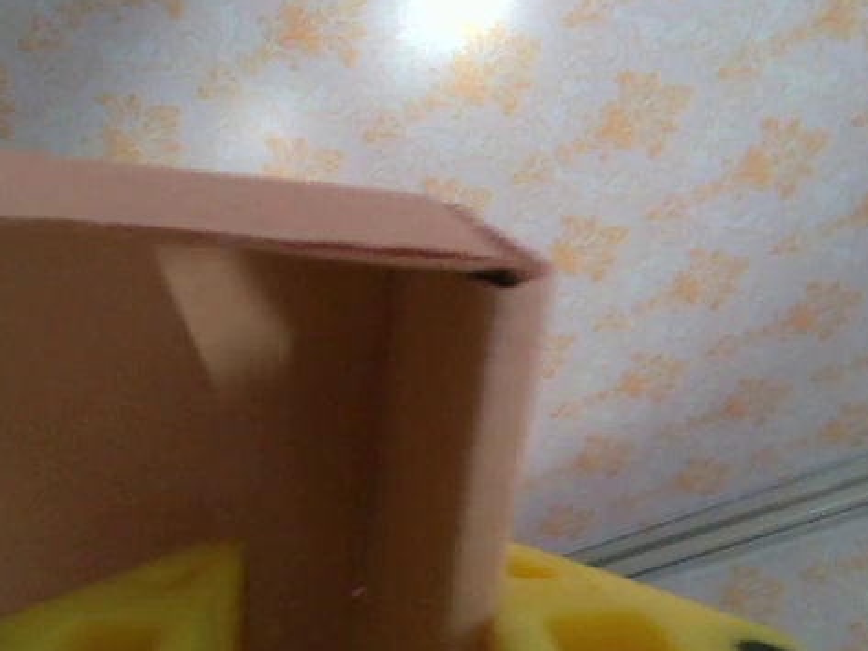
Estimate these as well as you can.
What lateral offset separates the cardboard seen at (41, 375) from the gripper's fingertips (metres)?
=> Close to 0.045 m to the left.
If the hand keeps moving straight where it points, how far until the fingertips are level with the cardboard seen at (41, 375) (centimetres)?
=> Around 2.0 cm forward.
